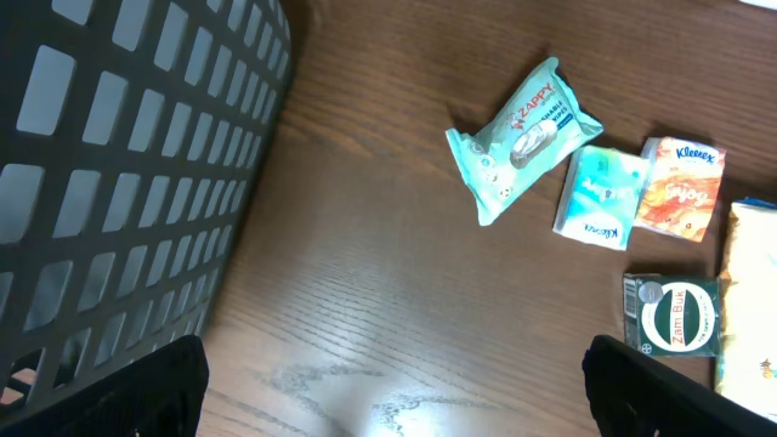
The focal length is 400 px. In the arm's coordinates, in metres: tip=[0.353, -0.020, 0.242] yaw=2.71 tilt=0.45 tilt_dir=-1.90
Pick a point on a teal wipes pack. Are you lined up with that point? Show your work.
Teal wipes pack: pixel (540, 128)
Spot straight below the gripper: (404, 255)
Offset right in the image ≈ 0.103 m
Offset up in the image ≈ 0.101 m
Image right, in the arm's axes = (cos(yaw), sin(yaw)) = (cos(2.71), sin(2.71)) = (-0.908, 0.418)
Image up, in the arm's axes = (-sin(yaw), cos(yaw)) = (-0.418, -0.908)
Move = offset right × image right + offset up × image up = 0.103 × (-0.908, 0.418) + 0.101 × (-0.418, -0.908) = (-0.136, -0.049) m
Target = tip + move = (0.353, -0.020) + (-0.136, -0.049) = (0.217, -0.069) m
Distance to move = √((-0.136)² + (-0.049)²) = 0.145 m
Lined up (within 0.02 m)? 0.145 ≥ 0.02, so no
